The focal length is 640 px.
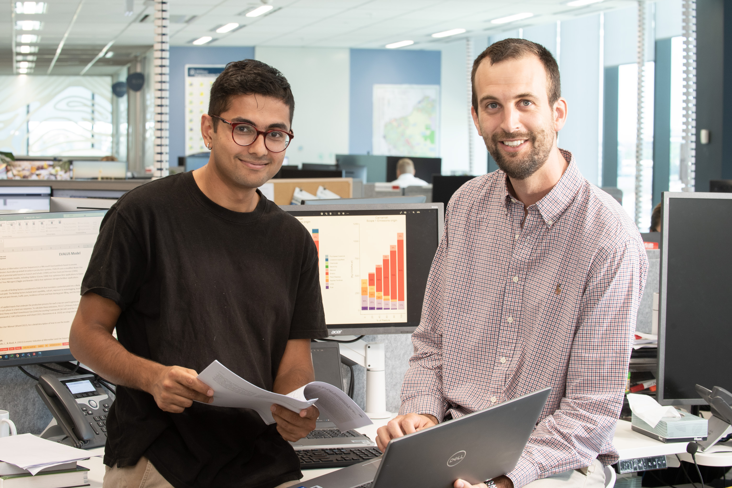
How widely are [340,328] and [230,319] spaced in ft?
1.86

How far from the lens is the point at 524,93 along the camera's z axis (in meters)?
1.23

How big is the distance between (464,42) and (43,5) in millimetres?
6624

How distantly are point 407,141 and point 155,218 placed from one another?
410 inches

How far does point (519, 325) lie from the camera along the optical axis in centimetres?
129

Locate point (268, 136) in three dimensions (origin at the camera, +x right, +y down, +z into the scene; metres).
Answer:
(-0.19, -0.20, 1.22)

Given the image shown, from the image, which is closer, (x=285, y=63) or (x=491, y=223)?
(x=491, y=223)

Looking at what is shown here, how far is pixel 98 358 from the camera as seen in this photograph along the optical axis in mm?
1088

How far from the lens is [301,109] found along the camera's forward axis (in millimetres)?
10906

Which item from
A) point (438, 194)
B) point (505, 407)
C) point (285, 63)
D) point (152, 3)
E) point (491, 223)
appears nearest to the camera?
point (505, 407)

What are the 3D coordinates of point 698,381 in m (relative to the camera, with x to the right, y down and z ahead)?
(0.75, 0.31, 1.46)

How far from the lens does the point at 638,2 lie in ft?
22.7

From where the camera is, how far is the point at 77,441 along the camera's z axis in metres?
1.41

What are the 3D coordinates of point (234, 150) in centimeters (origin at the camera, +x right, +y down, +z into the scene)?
(-24, -17, 120)

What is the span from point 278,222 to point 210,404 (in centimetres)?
38

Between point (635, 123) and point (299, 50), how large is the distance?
583 cm

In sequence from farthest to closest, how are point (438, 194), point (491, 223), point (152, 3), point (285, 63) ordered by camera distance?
1. point (285, 63)
2. point (152, 3)
3. point (438, 194)
4. point (491, 223)

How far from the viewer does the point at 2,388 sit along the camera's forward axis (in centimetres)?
152

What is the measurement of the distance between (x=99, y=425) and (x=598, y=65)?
848 cm

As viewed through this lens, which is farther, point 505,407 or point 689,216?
point 689,216

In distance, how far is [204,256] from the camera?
118cm

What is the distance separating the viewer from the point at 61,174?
6590 mm

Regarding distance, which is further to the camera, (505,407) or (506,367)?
(506,367)
